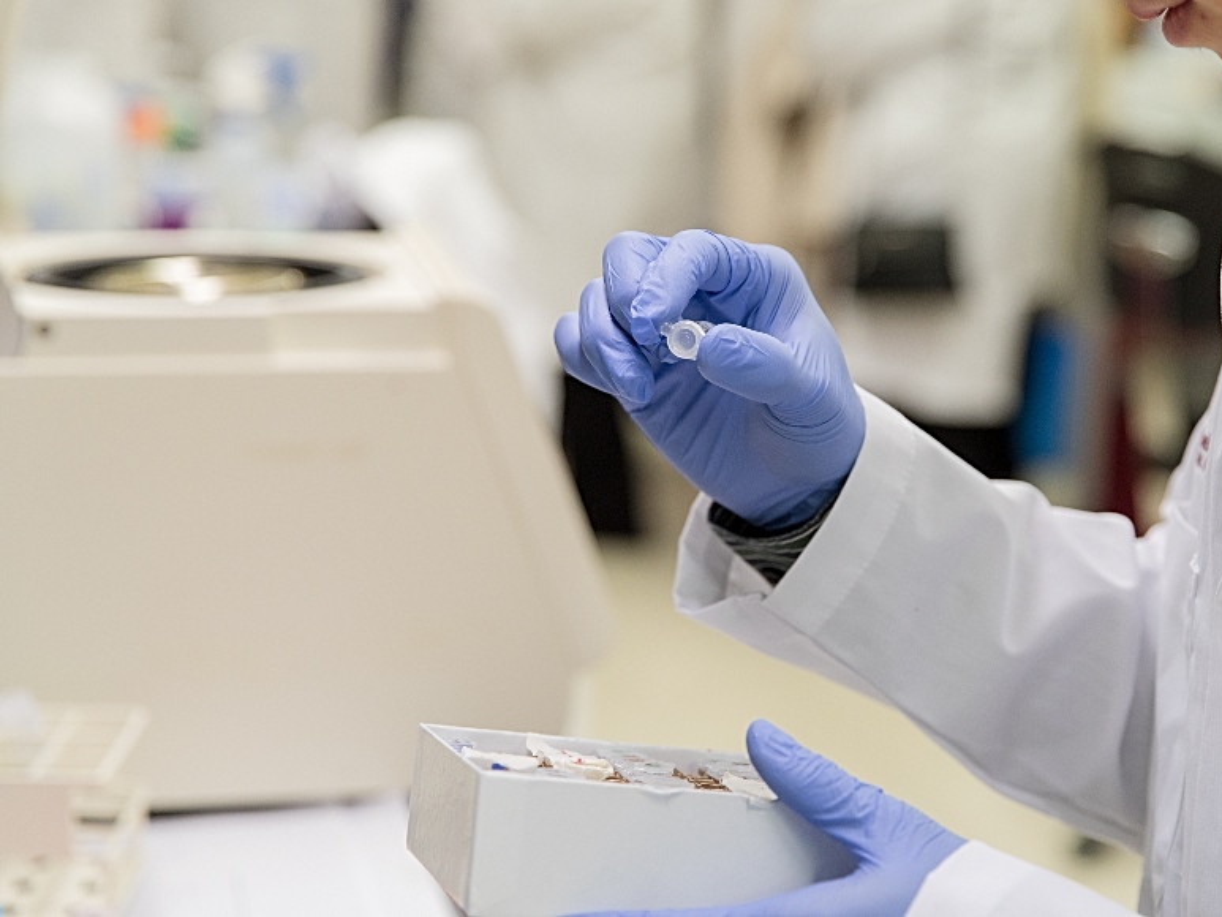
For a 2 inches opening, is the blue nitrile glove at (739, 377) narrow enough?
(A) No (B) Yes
(A)
